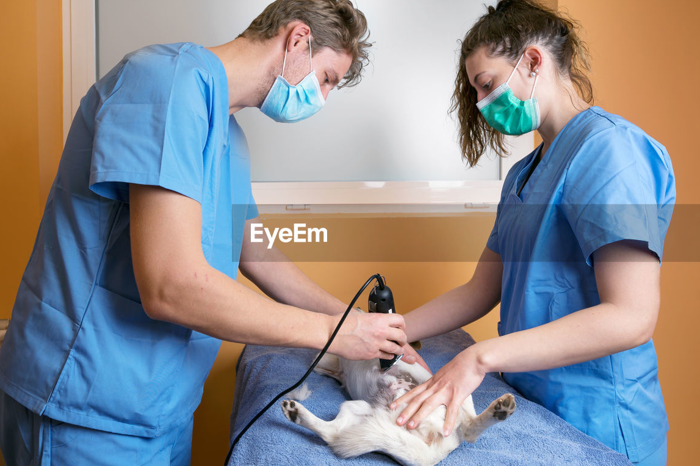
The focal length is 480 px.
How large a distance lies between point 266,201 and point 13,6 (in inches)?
42.9

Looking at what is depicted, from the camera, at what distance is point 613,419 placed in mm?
942

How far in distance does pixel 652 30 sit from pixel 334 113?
120cm

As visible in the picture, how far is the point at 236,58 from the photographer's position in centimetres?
102

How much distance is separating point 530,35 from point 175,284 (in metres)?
0.95

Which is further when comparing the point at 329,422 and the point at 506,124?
the point at 506,124

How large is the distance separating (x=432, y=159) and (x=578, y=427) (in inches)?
44.0

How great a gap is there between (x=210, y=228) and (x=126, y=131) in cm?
23

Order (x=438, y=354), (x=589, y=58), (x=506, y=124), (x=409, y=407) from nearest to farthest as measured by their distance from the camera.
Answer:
(x=409, y=407) → (x=506, y=124) → (x=438, y=354) → (x=589, y=58)

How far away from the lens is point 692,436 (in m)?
1.80

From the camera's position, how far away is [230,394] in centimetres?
182

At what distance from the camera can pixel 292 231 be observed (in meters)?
1.82

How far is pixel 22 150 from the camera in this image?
5.51 feet

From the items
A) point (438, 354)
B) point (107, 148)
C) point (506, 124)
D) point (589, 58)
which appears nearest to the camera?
point (107, 148)

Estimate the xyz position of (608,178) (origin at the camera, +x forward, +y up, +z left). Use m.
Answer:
(0.88, 0.10, -0.47)

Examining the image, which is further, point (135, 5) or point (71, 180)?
point (135, 5)

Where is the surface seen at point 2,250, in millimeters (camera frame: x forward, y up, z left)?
(1703, -61, 1240)

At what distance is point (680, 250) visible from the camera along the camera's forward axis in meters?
1.80

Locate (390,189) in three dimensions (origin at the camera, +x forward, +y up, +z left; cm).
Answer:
(180, 16, -15)

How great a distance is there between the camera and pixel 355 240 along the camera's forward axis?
1808mm

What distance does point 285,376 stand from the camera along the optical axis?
1.18 m

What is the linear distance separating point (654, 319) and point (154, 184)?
0.88 m

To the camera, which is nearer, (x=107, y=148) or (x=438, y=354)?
(x=107, y=148)
